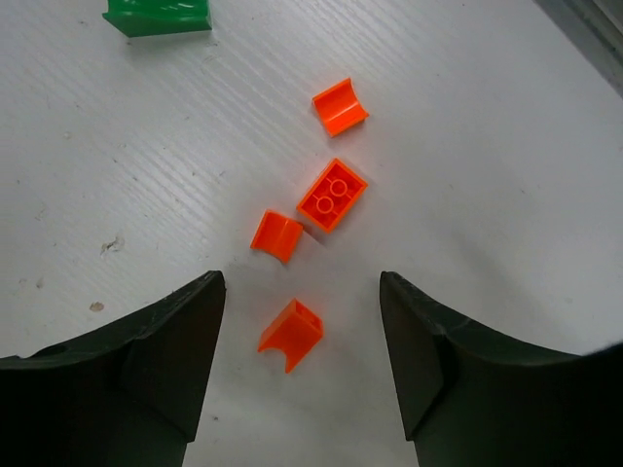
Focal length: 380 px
**Question:** To approach the orange brick seen at column 333, row 195 from the side facing the green brick seen at column 157, row 15, do I come in from the left or right, in the camera view?
**Answer:** left

**Question:** If an outpainting tool extended the scene outward past the green brick seen at column 157, row 15, away from the orange brick seen at column 333, row 195, which border would grow, right or left?
**Answer:** left

